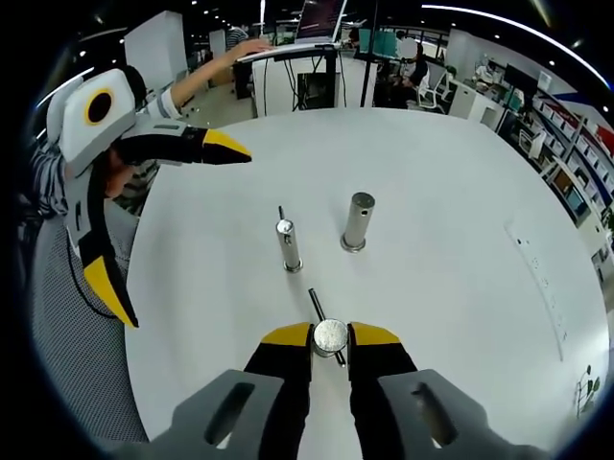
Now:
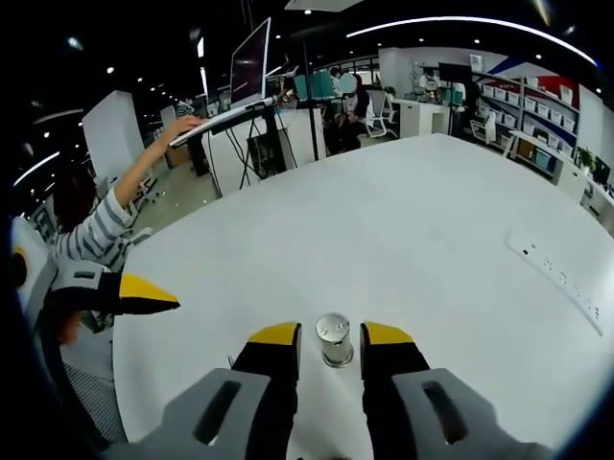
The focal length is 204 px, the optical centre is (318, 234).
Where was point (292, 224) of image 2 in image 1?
[336, 148]
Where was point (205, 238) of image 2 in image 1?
[257, 142]
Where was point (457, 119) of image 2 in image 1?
[507, 121]
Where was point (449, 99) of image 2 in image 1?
[506, 100]
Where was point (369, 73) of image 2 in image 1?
[436, 47]
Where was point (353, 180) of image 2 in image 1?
[394, 132]
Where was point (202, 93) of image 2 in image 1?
[258, 22]
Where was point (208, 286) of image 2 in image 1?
[256, 176]
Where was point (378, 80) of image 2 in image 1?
[442, 56]
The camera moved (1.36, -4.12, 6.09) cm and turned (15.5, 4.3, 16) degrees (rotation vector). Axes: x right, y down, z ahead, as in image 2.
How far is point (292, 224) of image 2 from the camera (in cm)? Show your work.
In image 1: (336, 148)
Lens distortion: too large to triangulate
Depth by eye ≈ 28.8 cm
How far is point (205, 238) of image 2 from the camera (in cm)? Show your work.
In image 1: (257, 142)
Lens distortion: too large to triangulate
Depth by eye ≈ 28.8 cm
